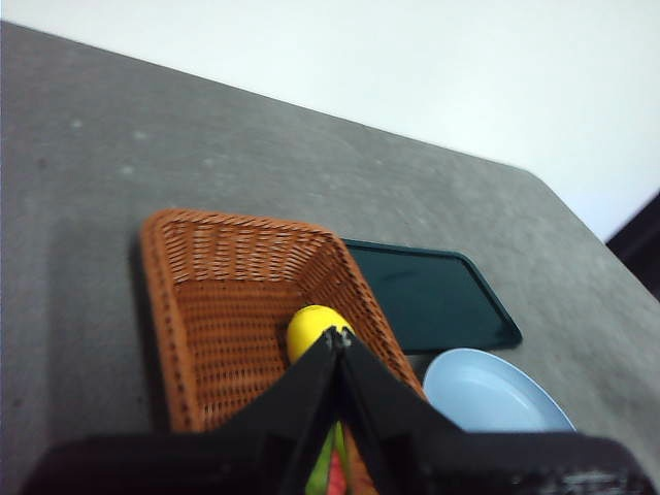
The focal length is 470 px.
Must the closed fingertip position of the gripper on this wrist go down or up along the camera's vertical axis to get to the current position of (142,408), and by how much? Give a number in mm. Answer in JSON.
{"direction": "down", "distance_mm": 86}

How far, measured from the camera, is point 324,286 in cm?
46.2

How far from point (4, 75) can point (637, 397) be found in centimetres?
88.9

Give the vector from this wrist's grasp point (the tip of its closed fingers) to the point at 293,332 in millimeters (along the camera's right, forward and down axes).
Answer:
(-36, 244, 41)

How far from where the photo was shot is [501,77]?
0.94 metres

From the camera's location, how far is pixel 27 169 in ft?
1.44

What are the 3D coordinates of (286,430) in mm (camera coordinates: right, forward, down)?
(-9, 78, 30)

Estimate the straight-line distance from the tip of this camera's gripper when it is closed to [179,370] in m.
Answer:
0.19

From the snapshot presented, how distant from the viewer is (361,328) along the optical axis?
1.376 feet

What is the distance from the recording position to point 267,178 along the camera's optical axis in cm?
61.6

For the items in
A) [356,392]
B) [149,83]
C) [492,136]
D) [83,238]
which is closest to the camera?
[356,392]

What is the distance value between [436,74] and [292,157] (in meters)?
0.37

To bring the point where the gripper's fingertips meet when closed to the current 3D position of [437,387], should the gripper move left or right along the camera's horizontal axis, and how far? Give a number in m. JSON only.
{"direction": "right", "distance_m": 0.100}

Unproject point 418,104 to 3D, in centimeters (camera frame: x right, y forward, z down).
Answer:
(15.7, 92.1, -28.2)

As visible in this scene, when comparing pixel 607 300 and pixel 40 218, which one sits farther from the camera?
pixel 607 300

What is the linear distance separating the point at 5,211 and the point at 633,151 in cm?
140.6

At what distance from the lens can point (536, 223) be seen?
37.46 inches

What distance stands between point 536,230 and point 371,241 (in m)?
0.46

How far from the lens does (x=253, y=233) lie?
0.43 meters

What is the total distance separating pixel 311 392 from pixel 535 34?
0.98m

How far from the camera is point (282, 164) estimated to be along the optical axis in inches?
26.05

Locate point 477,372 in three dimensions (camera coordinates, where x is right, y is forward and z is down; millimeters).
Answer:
(152, 510, 135)

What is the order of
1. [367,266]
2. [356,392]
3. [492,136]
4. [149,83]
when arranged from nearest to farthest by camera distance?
[356,392], [367,266], [149,83], [492,136]

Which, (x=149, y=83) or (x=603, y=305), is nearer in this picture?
(x=149, y=83)

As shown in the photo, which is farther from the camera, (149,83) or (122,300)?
(149,83)

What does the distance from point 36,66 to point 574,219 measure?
1063 millimetres

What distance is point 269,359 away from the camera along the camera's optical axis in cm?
39.5
